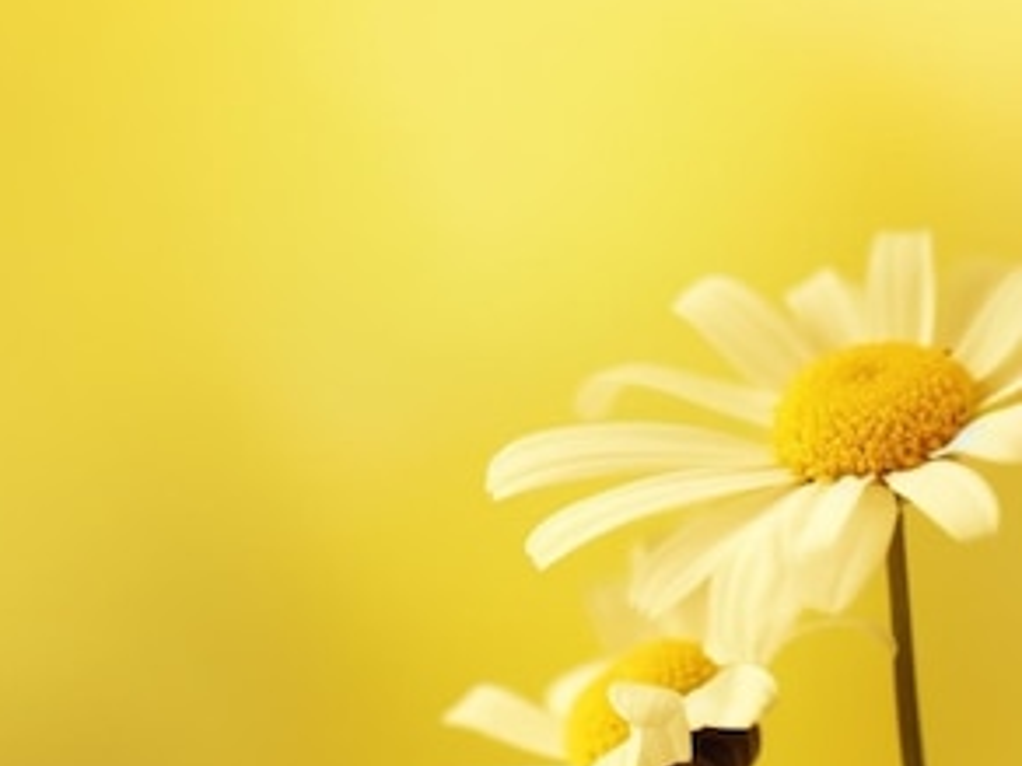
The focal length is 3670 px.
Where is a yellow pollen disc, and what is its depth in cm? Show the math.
Pixel: (873, 410)
Endpoints: (775, 438), (971, 383)
Span in the image = sqrt((971 - 775)^2 + (438 - 383)^2) = 204 px
Actual span ≈ 1.7 cm
Depth = focal length * actual span / span in the image = 3670 * 1.7 / 204 = 30.6 cm
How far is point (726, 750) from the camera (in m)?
0.303
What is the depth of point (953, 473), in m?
0.293
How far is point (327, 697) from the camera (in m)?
0.455
